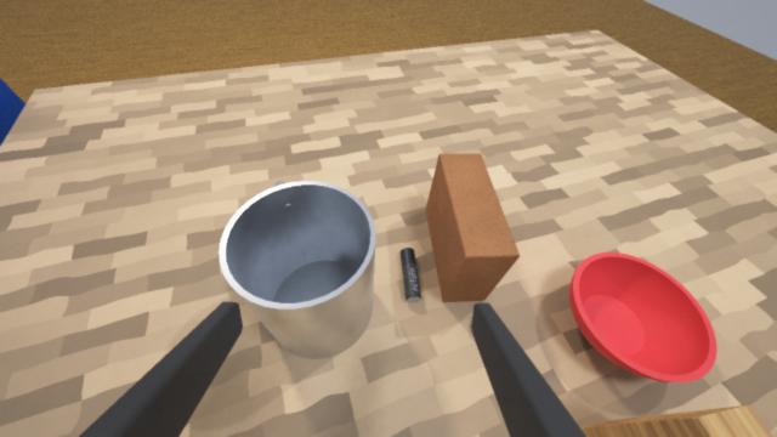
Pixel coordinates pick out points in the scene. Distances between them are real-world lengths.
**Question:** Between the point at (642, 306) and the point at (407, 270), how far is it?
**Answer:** approximately 213 mm

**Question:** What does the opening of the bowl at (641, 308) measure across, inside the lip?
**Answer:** approximately 95 mm

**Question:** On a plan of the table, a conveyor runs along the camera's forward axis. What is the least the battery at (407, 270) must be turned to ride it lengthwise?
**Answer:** approximately 9°

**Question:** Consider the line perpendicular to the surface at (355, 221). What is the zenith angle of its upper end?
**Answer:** approximately 90°

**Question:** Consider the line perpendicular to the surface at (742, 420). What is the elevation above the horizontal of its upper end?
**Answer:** approximately 90°

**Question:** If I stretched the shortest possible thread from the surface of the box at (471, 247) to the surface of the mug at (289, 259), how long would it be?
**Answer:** approximately 63 mm

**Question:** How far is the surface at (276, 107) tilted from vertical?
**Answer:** approximately 90°

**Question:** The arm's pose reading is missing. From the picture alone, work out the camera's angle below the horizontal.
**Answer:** approximately 53°

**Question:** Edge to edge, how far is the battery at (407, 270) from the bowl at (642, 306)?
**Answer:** approximately 122 mm

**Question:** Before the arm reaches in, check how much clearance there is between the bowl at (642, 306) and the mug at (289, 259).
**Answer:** approximately 160 mm

